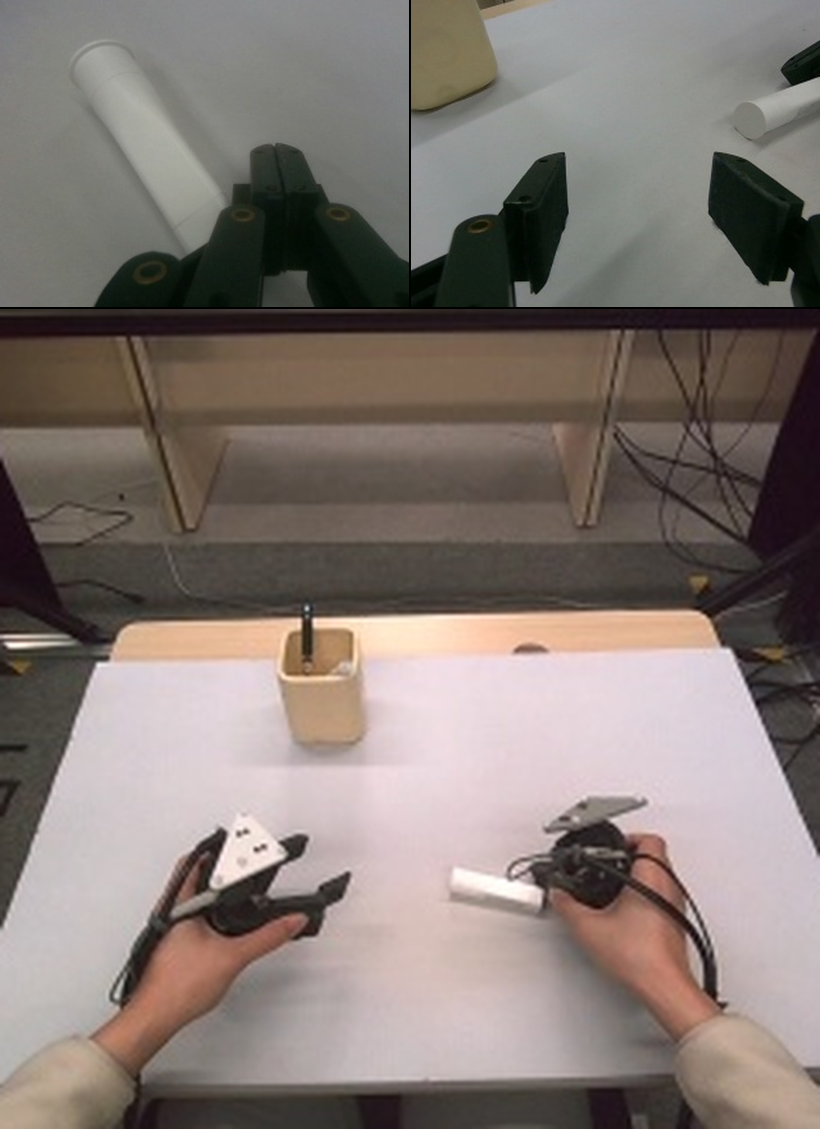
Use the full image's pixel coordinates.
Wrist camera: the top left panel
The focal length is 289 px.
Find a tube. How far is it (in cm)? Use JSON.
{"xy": [147, 154], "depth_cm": 10.6}
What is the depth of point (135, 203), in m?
0.114
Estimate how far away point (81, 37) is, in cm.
14.6
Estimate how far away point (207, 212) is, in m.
0.082
